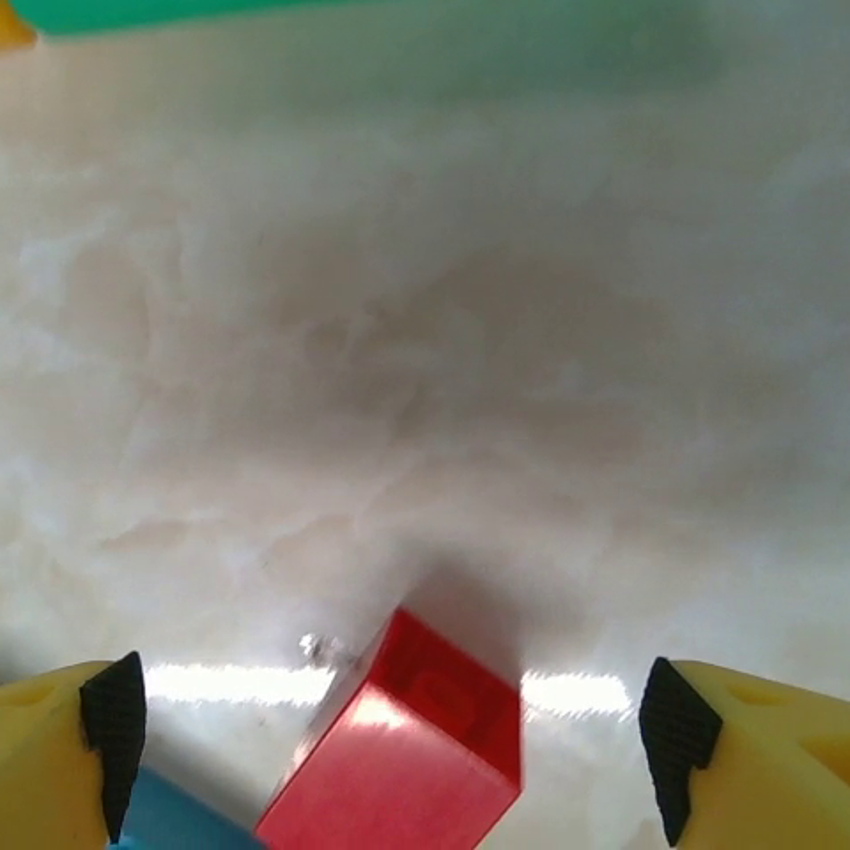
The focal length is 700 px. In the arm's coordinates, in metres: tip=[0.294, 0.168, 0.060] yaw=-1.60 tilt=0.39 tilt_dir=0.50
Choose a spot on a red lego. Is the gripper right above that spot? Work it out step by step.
Red lego: at (408, 760)
Where the gripper would land: (440, 577)
Offset right in the picture ≈ -0.001 m
Offset up in the picture ≈ -0.023 m
Picture right, in the arm's axes = (cos(yaw), sin(yaw)) = (cos(-1.60), sin(-1.60)) = (-0.029, -1.000)
Picture up, in the arm's axes = (-sin(yaw), cos(yaw)) = (1.000, -0.029)
Move = offset right · picture right + offset up · picture up = -0.001 · (-0.029, -1.000) + (-0.023) · (1.000, -0.029) = (-0.023, 0.002) m
New position = tip + move = (0.294, 0.168) + (-0.023, 0.002) = (0.271, 0.170) m
Distance to move = √((-0.023)² + 0.002²) = 0.023 m
Lined up (within 0.02 m)? 0.023 ≥ 0.02, so no
